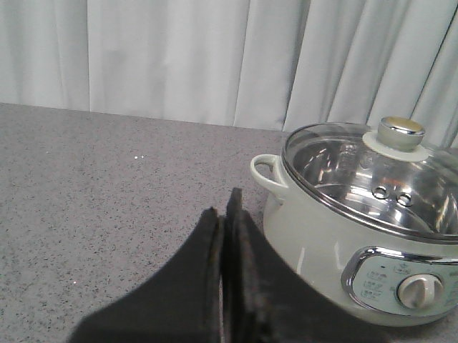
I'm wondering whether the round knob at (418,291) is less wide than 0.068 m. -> Yep
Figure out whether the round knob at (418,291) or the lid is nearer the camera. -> The round knob
